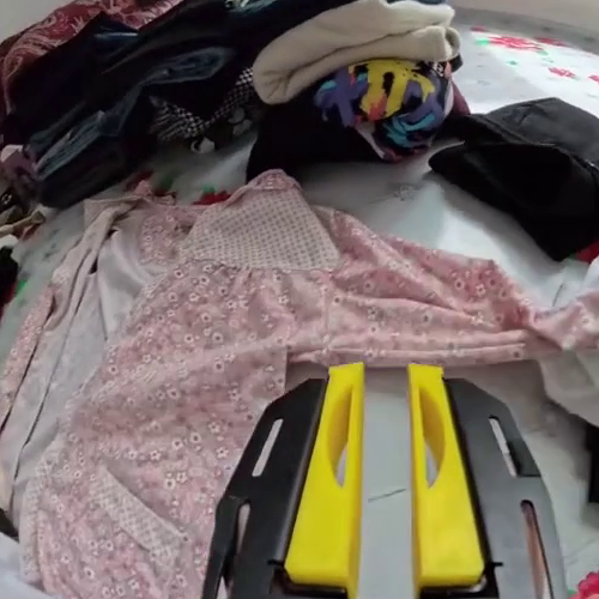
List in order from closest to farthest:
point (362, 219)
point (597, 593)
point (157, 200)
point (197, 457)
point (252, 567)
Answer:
point (252, 567), point (597, 593), point (197, 457), point (362, 219), point (157, 200)

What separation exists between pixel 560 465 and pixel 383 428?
136 millimetres

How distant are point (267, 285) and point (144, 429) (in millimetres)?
176

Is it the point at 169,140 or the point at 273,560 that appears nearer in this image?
the point at 273,560

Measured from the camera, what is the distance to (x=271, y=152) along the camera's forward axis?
42.8 cm

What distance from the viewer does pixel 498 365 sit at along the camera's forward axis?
0.223 metres

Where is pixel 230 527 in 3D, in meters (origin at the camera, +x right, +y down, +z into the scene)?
(-0.017, 0.048, 0.061)

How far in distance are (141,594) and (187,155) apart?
65.5cm

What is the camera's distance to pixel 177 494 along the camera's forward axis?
23.0cm

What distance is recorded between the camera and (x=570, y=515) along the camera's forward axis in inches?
5.51

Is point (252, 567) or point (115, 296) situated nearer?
point (252, 567)

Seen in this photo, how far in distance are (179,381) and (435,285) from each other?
0.235 meters

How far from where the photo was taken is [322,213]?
36.5 centimetres

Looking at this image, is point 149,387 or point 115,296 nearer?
point 149,387

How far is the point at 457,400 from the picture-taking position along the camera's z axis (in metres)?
0.084

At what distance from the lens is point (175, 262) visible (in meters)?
0.397

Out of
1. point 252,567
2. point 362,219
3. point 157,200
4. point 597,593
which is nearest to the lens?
point 252,567

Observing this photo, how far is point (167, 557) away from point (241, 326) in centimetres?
20.7

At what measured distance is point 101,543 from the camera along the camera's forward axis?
22.1 centimetres

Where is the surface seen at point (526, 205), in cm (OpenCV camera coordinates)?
(21.5, -10.4, 27.5)

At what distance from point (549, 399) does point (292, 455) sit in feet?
0.736

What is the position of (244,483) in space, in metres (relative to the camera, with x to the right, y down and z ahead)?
(-0.015, 0.043, 0.072)

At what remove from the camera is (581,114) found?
1.134 ft
